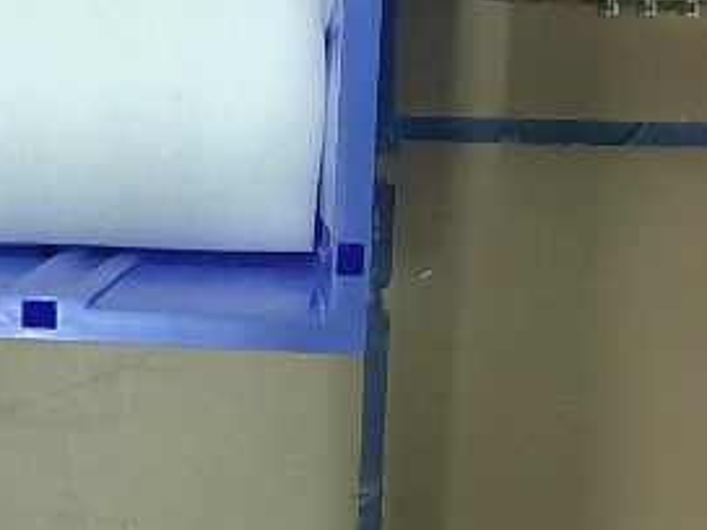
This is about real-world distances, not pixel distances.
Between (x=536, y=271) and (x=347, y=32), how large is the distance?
17.8 cm

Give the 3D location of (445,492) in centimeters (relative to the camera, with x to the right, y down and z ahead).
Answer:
(4.0, 9.9, 52.5)

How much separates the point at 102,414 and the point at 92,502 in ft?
0.132

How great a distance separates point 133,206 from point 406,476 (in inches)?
6.60

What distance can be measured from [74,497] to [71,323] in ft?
0.579

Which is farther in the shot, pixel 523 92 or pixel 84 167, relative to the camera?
pixel 523 92

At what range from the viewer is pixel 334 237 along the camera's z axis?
1.239ft

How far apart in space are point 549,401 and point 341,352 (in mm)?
172

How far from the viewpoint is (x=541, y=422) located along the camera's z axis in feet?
1.718

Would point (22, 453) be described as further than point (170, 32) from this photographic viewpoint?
Yes

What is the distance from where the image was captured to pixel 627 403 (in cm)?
52.4

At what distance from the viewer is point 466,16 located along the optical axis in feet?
1.650

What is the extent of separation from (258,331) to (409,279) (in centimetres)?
15.0

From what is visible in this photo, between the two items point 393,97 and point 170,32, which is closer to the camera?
point 170,32

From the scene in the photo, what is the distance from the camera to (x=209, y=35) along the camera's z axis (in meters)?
0.468

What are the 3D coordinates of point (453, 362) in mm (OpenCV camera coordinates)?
(43, 42, 519)

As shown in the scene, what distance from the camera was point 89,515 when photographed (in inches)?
20.49

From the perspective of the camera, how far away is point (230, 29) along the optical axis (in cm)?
46.8

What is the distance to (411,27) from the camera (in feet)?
1.648

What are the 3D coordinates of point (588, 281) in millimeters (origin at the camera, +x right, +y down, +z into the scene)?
(99, 7, 517)

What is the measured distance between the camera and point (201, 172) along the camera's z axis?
473mm
